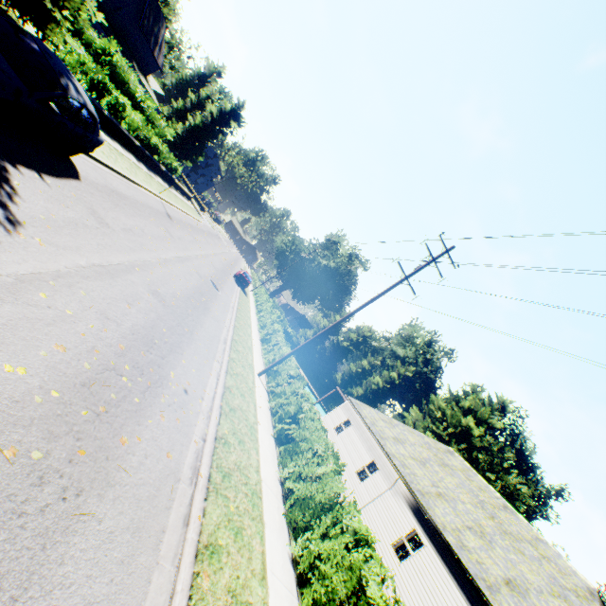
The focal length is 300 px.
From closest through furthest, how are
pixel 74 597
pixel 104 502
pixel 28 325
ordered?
pixel 74 597 < pixel 104 502 < pixel 28 325

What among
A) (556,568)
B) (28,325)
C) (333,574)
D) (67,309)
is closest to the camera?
(28,325)

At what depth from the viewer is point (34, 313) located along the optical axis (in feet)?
14.0

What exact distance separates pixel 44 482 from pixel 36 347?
1.75 m

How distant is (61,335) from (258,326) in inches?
878

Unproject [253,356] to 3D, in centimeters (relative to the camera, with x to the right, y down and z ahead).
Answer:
(-274, 294, 1667)

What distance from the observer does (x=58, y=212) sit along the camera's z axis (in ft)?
21.6

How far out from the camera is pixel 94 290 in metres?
6.05

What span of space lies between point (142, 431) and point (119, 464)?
828 millimetres

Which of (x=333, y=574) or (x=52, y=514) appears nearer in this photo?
(x=52, y=514)

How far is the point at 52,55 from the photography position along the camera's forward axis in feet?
23.0

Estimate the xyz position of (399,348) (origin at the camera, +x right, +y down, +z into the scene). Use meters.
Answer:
(18.72, 8.95, 59.03)

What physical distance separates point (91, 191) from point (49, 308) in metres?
6.31

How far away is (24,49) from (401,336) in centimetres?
7428

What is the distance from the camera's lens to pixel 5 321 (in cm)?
376

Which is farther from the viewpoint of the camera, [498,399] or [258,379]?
[498,399]

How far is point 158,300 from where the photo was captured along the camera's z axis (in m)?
8.92

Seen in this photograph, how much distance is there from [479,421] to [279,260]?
46846mm

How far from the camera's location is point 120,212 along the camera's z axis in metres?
10.6

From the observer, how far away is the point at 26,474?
2963mm

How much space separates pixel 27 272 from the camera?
4633 mm

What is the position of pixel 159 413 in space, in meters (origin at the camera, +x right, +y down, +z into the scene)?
(-2.66, 2.05, 5.62)
